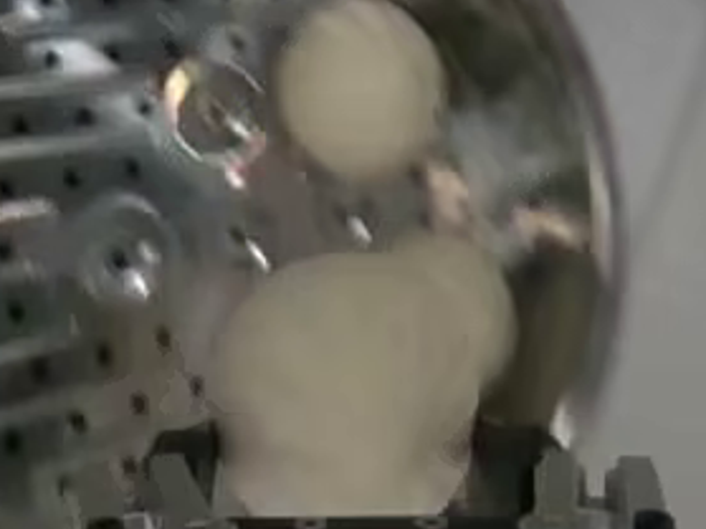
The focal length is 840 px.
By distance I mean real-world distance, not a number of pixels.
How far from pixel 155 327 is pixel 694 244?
43.3cm

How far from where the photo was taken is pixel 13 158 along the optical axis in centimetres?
30.7

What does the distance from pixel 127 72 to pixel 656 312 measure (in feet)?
1.417

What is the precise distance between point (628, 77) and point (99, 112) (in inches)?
18.60

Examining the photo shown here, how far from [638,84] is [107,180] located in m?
0.485

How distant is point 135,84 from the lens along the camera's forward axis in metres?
0.331

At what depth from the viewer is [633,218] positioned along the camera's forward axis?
661 mm

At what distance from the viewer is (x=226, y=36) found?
35.1 centimetres

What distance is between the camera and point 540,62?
1.188ft

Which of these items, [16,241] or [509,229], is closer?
[16,241]

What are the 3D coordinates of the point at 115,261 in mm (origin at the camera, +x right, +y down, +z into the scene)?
(-94, -1, 325)

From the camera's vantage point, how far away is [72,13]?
31.8cm

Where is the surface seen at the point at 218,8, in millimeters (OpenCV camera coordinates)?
(-57, -109, 350)

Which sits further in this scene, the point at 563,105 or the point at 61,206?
the point at 563,105

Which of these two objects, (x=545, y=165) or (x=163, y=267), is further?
(x=545, y=165)

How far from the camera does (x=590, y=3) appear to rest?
2.127ft

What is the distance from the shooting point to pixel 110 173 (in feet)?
1.066

